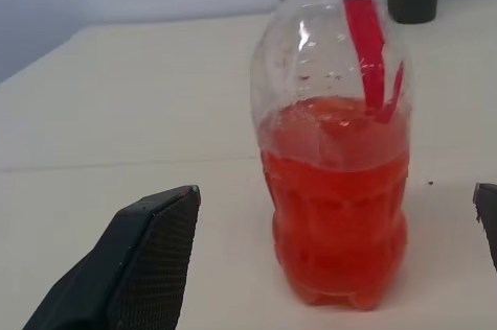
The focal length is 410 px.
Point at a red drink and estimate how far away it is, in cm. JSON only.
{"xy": [321, 234], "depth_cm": 16.5}
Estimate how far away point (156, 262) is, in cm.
7.4
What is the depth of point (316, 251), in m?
0.170
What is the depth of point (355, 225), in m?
0.159
